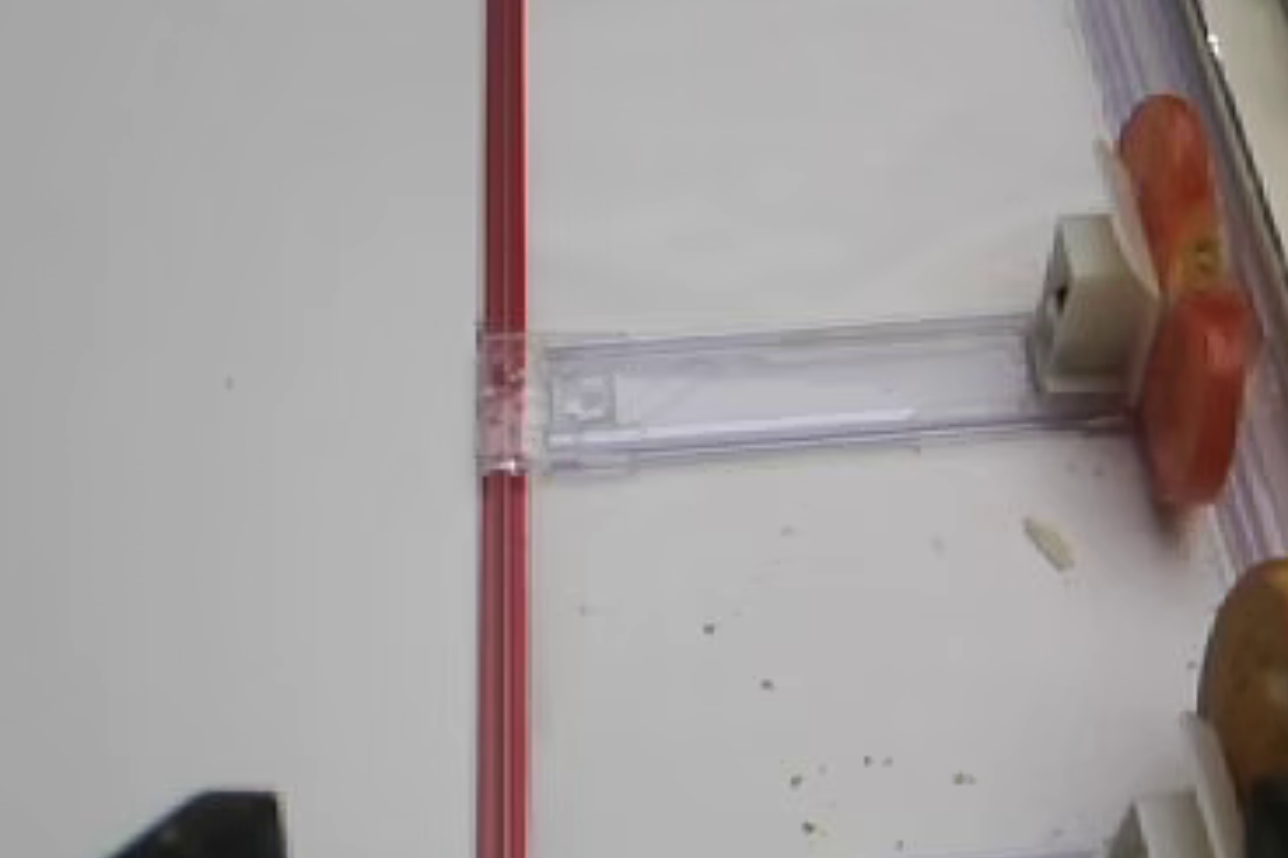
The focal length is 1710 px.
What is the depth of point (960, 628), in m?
0.373
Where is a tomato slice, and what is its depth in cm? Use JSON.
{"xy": [1209, 334], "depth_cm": 34.8}
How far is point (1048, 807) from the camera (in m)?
0.350
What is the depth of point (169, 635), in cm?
37.5
